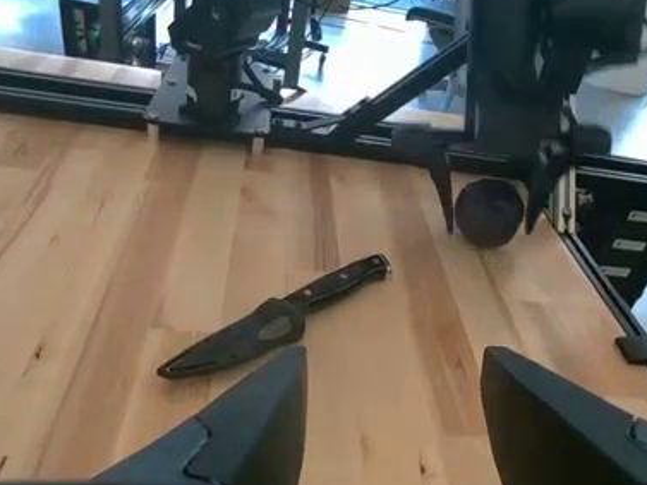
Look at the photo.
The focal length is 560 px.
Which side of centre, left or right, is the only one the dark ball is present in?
Right.

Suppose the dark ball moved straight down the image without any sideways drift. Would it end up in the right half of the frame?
Yes.

